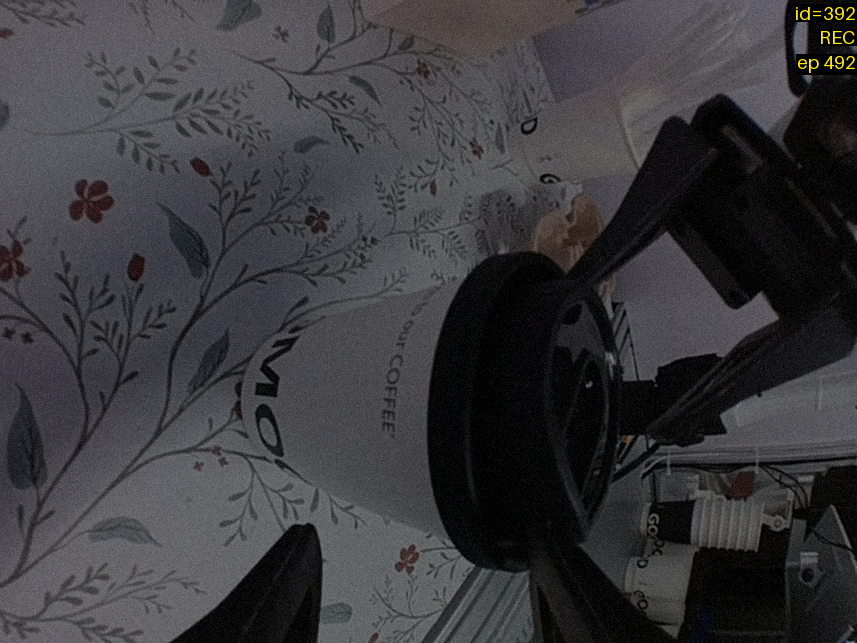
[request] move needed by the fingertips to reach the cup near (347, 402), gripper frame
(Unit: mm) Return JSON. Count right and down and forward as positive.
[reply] {"right_mm": -20, "down_mm": -18, "forward_mm": 31}
